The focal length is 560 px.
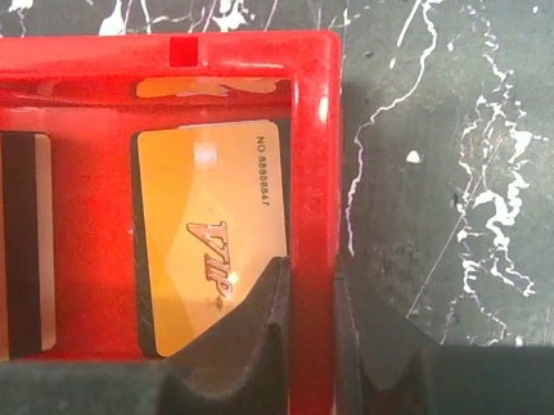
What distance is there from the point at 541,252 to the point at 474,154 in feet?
0.13

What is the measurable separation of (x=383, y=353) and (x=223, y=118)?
0.450ft

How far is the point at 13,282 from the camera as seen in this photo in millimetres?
188

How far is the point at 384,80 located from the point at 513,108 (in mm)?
45

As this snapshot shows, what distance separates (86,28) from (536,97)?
0.17 meters

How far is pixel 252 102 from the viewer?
0.595 feet

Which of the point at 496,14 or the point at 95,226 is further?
the point at 95,226

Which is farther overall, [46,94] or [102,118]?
[102,118]

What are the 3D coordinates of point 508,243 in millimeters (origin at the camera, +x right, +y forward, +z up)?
(81, 188, -13)

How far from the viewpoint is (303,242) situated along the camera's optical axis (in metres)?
0.13

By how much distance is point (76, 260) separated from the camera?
22.1cm

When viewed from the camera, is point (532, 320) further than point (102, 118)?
No

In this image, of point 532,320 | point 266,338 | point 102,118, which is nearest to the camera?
point 266,338

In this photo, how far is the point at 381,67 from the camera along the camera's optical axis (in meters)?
0.19

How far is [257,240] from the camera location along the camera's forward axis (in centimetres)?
20.0

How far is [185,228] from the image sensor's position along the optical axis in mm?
206

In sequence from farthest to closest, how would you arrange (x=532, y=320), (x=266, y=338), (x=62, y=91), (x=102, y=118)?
(x=102, y=118)
(x=532, y=320)
(x=62, y=91)
(x=266, y=338)

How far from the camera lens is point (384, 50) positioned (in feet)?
0.63

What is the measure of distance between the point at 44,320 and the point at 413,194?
0.14m

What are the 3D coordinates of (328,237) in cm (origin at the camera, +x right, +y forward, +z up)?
(1.2, 12.5, -0.7)

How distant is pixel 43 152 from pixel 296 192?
117 millimetres

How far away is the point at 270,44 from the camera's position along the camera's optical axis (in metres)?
0.12

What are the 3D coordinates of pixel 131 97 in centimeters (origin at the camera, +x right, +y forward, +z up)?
(-4.4, 17.5, 3.4)
